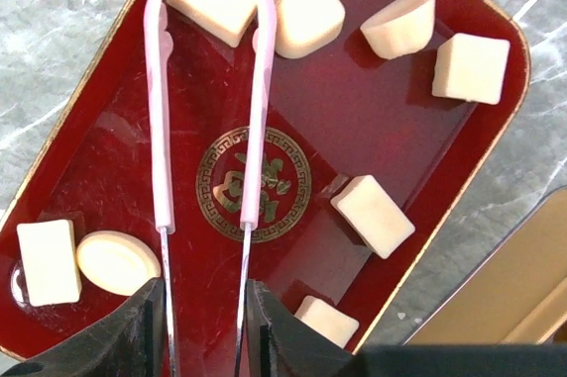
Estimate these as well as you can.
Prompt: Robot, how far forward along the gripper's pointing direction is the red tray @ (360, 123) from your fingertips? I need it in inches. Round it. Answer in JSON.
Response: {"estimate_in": 4}

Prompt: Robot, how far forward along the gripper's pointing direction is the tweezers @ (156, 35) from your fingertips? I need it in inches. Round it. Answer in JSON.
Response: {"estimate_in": 3}

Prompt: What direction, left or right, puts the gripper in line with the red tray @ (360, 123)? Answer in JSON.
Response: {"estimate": "right"}

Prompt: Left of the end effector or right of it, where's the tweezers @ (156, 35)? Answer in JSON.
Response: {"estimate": "left"}

